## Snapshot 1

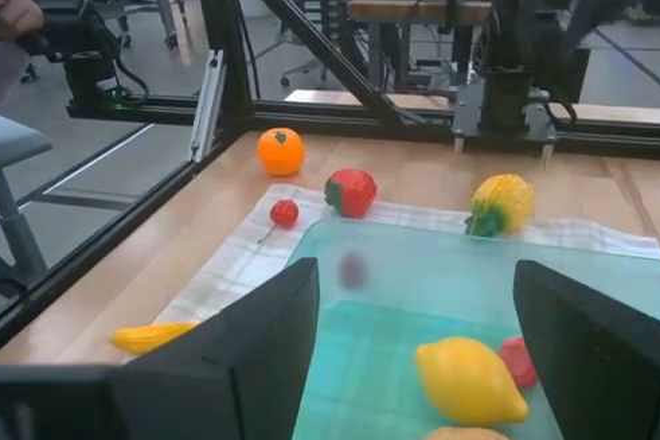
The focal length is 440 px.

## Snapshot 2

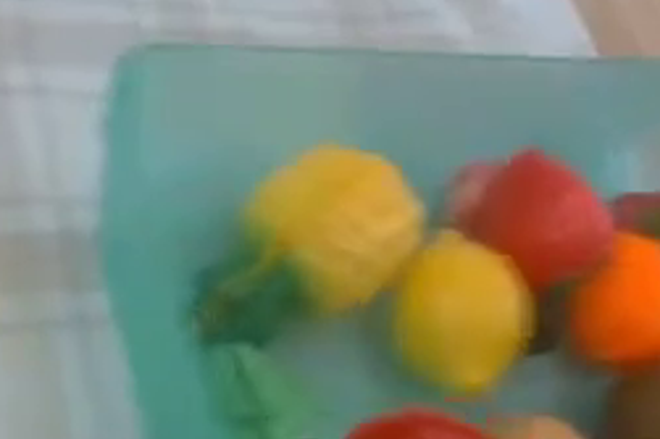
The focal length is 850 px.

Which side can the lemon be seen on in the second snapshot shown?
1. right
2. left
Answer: 1
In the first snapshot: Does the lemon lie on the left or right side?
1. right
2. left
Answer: 1
